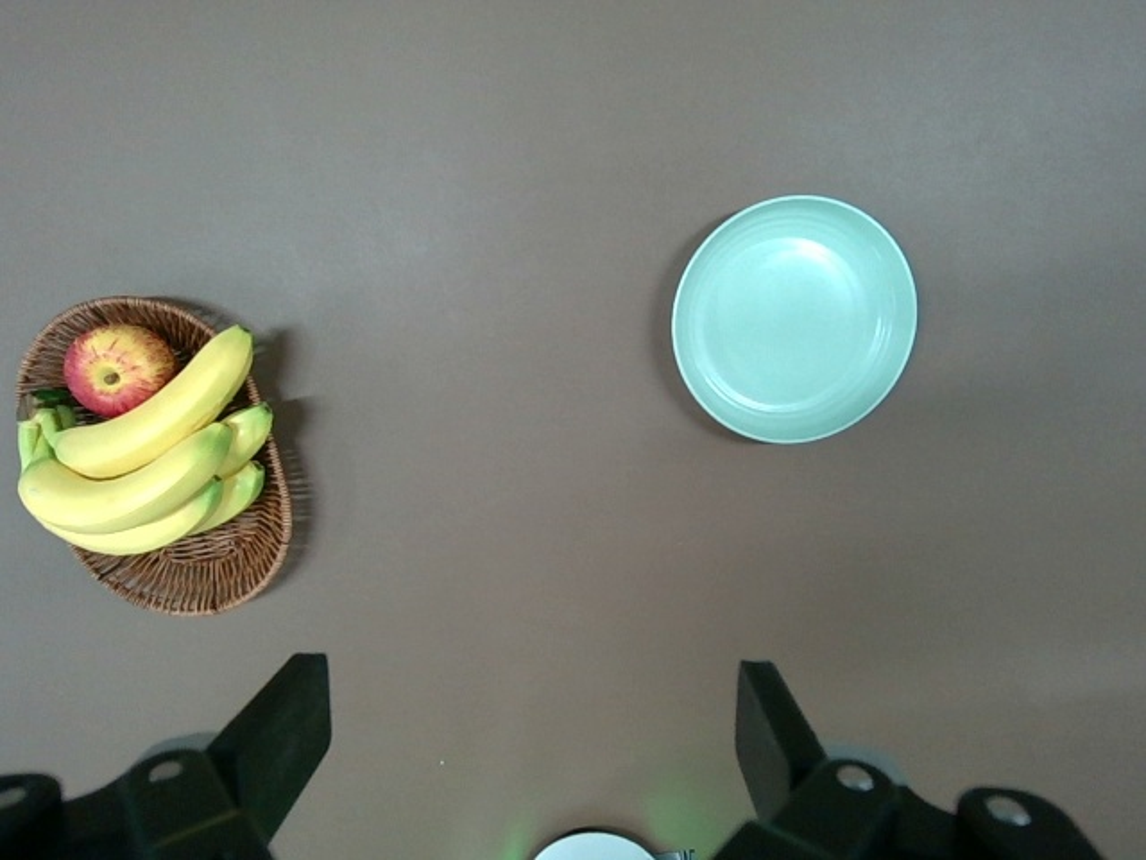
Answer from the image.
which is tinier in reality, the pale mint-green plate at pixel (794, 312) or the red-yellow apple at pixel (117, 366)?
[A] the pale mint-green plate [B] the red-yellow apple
B
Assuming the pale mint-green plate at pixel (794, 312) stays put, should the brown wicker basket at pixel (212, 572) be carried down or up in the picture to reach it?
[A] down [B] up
B
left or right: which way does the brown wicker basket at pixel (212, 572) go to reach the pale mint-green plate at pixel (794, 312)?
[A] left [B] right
B
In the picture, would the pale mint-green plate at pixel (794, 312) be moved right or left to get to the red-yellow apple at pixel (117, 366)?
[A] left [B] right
A
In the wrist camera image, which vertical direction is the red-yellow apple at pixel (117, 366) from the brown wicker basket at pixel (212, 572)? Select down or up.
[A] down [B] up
B
